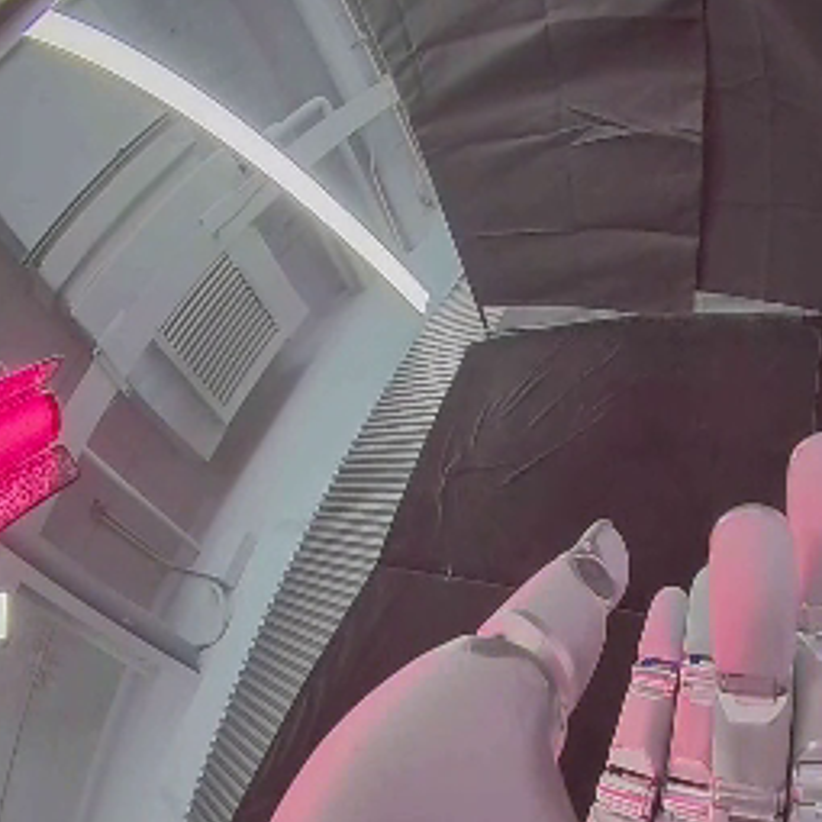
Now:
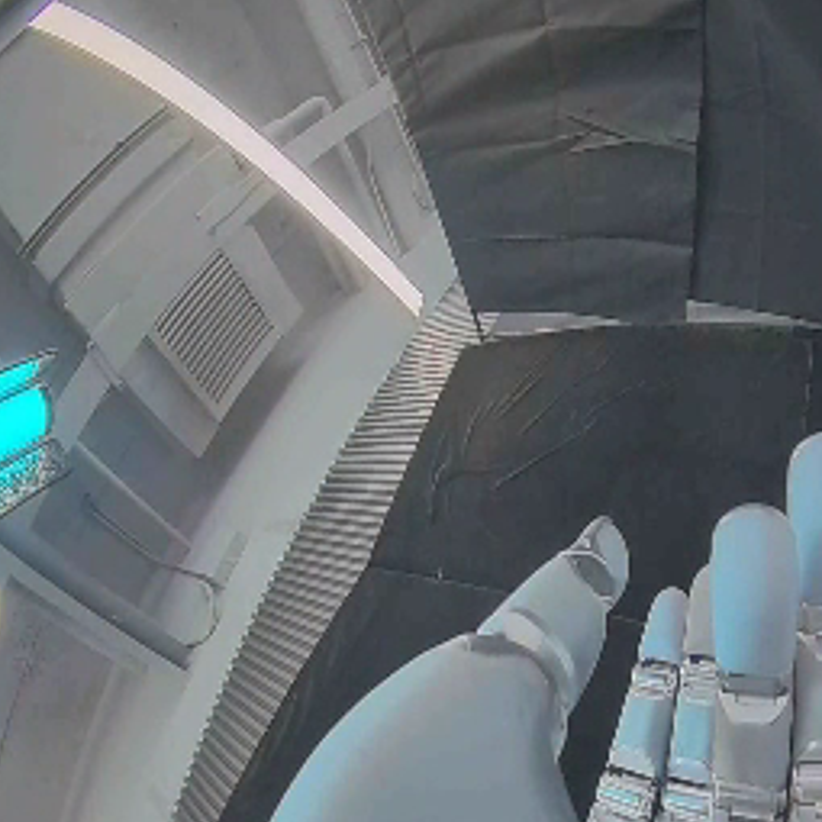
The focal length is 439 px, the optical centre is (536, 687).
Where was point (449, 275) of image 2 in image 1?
[455, 272]
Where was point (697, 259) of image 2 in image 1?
[704, 249]
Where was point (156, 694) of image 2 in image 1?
[168, 696]
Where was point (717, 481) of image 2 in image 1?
[723, 475]
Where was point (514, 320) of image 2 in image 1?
[520, 315]
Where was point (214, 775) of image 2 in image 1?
[227, 775]
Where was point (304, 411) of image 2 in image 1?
[312, 411]
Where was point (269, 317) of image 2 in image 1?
[275, 319]
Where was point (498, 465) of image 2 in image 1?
[506, 461]
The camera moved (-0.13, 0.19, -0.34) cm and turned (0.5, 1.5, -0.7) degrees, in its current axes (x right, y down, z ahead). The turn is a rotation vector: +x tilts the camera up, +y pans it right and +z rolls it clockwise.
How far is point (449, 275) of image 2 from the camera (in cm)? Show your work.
Match in image 1: (455, 272)
Lens distortion: too large to triangulate
Estimated depth ≈ 160.7 cm
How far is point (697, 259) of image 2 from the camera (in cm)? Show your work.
Match in image 1: (704, 249)
Lens distortion: too large to triangulate
Estimated depth ≈ 81.5 cm
